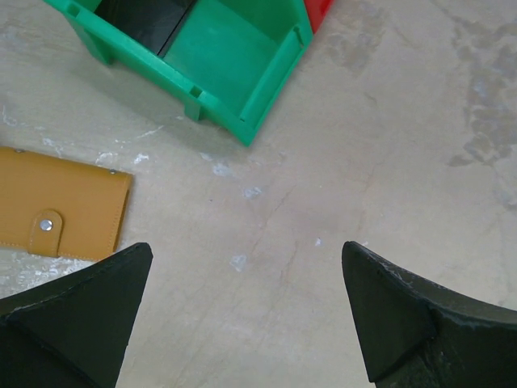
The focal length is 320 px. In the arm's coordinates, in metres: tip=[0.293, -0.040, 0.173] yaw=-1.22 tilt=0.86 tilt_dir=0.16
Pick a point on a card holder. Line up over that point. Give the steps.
Card holder: pixel (63, 206)
Spot straight below the gripper: (215, 223)
Offset right in the image ≈ -0.125 m
Offset up in the image ≈ 0.017 m
Image right, in the arm's axes = (cos(yaw), sin(yaw)) = (cos(-1.22), sin(-1.22)) = (0.344, -0.939)
Image up, in the arm's axes = (-sin(yaw), cos(yaw)) = (0.939, 0.344)
Move = offset right · image right + offset up · image up = -0.125 · (0.344, -0.939) + 0.017 · (0.939, 0.344) = (-0.027, 0.123) m
Goal = tip + move = (0.293, -0.040) + (-0.027, 0.123) = (0.266, 0.083) m
Distance to move = √((-0.027)² + 0.123²) = 0.126 m
Already lined up (within 0.02 m)? 0.126 ≥ 0.02, so no
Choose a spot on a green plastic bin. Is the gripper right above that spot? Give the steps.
Green plastic bin: pixel (229, 62)
Spot straight below the gripper: (215, 223)
Offset right in the image ≈ 0.011 m
Offset up in the image ≈ 0.153 m
Image right, in the arm's axes = (cos(yaw), sin(yaw)) = (cos(-1.22), sin(-1.22)) = (0.344, -0.939)
Image up, in the arm's axes = (-sin(yaw), cos(yaw)) = (0.939, 0.344)
Move = offset right · image right + offset up · image up = 0.011 · (0.344, -0.939) + 0.153 · (0.939, 0.344) = (0.147, 0.042) m
Goal = tip + move = (0.293, -0.040) + (0.147, 0.042) = (0.440, 0.002) m
Distance to move = √(0.147² + 0.042²) = 0.153 m
Lined up (within 0.02 m)? 0.153 ≥ 0.02, so no
